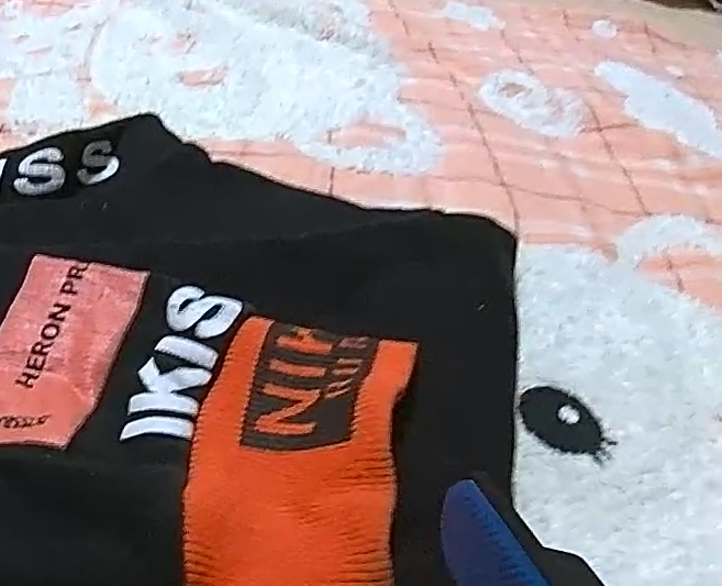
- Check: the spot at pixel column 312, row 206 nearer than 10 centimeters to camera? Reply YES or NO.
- NO
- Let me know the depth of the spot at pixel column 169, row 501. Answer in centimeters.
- 14.1 centimeters
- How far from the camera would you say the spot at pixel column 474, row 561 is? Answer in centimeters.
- 10.8 centimeters
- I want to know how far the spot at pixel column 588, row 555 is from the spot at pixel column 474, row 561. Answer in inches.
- 3.5 inches
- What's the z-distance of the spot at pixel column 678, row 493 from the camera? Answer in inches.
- 7.7 inches
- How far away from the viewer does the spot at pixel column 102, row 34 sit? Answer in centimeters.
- 38.9 centimeters
